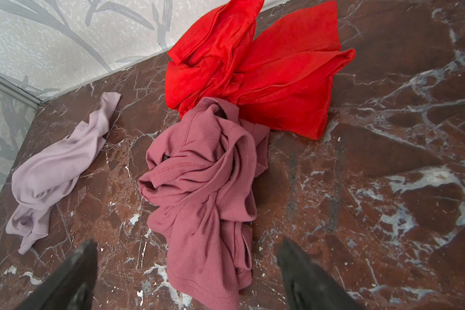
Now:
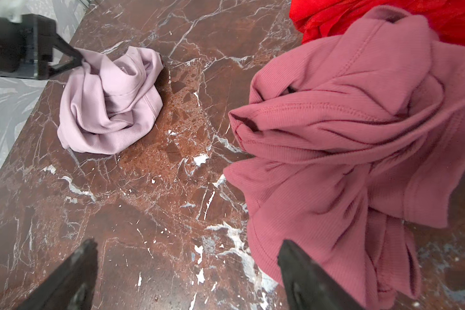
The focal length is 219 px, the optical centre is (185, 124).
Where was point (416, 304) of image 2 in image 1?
[263, 274]
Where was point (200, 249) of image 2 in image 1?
[141, 293]
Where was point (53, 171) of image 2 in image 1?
[14, 271]
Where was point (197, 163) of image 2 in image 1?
[132, 223]
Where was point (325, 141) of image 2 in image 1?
[186, 186]
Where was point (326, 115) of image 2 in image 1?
[182, 170]
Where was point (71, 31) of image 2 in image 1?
[23, 133]
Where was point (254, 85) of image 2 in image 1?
[148, 158]
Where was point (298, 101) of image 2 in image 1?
[166, 165]
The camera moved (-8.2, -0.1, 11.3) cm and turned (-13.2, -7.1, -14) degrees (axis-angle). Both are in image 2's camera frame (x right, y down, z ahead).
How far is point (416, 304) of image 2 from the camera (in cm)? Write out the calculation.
Same point in image 1: (263, 274)
Lens distortion: small, but non-square pixels can throw off triangulation
Depth ~ 16.0 cm
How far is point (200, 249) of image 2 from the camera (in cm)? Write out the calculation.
Same point in image 1: (141, 293)
Lens distortion: small, but non-square pixels can throw off triangulation
Depth ~ 24.9 cm
